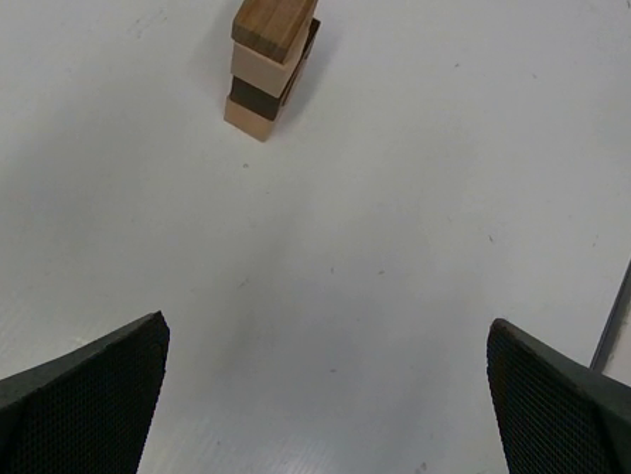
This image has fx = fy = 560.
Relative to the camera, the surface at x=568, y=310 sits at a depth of 39 centimeters.
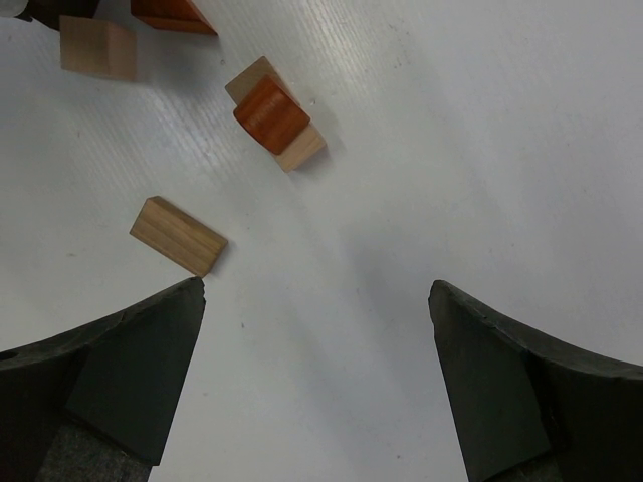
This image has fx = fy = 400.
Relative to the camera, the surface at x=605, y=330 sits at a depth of 28 centimeters.
